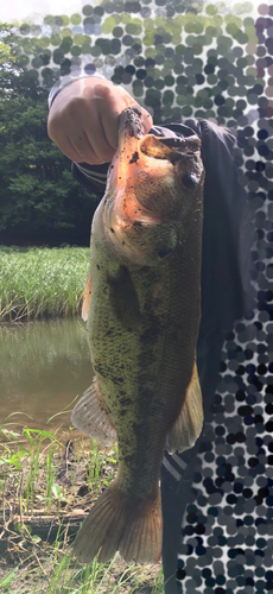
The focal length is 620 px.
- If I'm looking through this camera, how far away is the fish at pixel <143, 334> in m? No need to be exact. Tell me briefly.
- The fish at pixel <143, 334> has a depth from the camera of 0.61 m.
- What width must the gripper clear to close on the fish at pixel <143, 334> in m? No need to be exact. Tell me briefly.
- A gripper closing on the fish at pixel <143, 334> needs an opening of about 0.10 m.
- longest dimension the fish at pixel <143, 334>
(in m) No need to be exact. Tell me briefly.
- The longest side of the fish at pixel <143, 334> is approximately 0.44 m.
